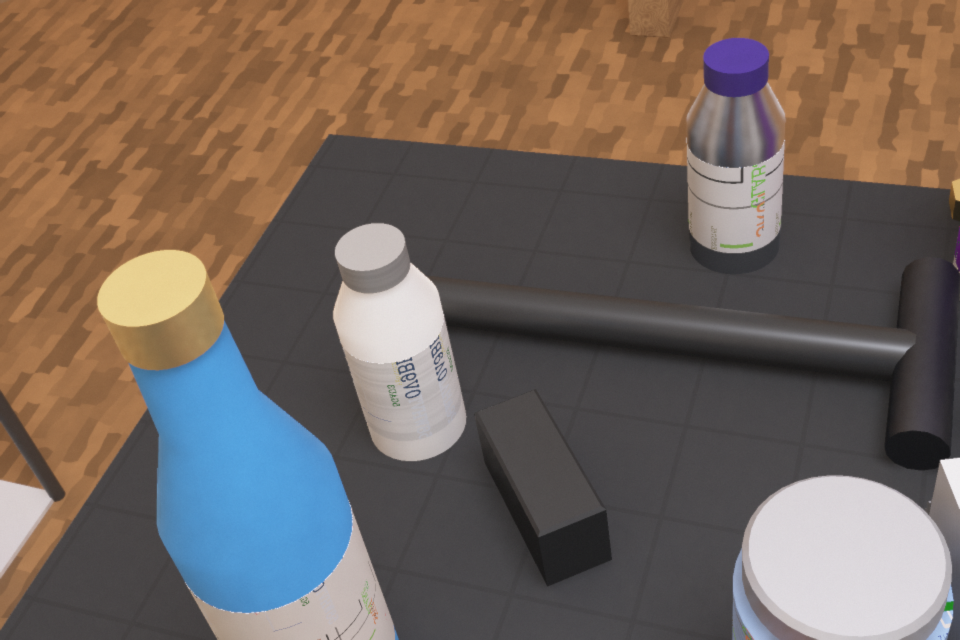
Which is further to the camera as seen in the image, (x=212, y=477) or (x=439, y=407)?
(x=439, y=407)

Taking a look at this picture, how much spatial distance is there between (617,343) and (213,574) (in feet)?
0.898

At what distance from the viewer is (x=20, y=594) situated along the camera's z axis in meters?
1.566

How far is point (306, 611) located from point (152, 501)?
0.208m

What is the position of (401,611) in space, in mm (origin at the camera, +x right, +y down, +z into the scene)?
(-33, 124, 510)

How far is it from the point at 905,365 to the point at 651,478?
0.407 ft

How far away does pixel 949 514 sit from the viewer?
379mm

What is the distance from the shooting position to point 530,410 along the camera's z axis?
1.731 ft

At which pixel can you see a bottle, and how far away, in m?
(397, 346), 0.514 m

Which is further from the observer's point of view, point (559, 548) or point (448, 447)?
point (448, 447)

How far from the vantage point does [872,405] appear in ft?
1.812

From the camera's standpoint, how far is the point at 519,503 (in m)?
0.498

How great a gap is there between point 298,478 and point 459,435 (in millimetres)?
210

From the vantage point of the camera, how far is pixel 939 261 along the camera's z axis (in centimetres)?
57.5

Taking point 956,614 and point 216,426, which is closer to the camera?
point 216,426

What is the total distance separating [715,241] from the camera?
61.4cm

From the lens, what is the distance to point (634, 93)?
85.21 inches

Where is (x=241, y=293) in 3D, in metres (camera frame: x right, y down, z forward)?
(-0.134, -0.015, 0.671)
